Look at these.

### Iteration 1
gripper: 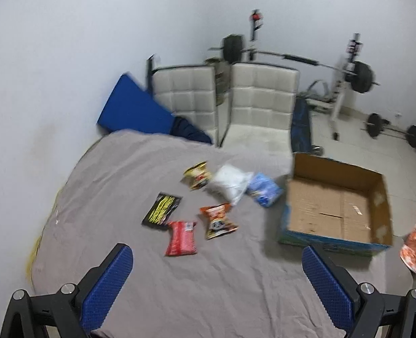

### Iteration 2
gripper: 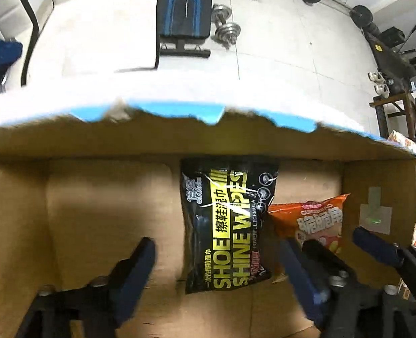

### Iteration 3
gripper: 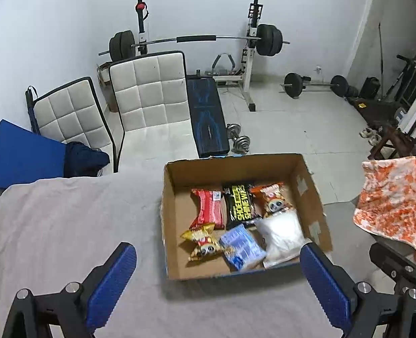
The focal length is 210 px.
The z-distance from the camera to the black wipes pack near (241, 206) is 0.479 m.
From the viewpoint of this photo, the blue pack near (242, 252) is 0.398 m away.
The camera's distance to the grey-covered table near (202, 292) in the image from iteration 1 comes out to 0.419 m.
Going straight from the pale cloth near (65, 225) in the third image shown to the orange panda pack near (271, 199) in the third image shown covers 0.553 m.
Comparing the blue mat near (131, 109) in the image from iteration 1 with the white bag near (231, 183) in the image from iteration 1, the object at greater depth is the blue mat.
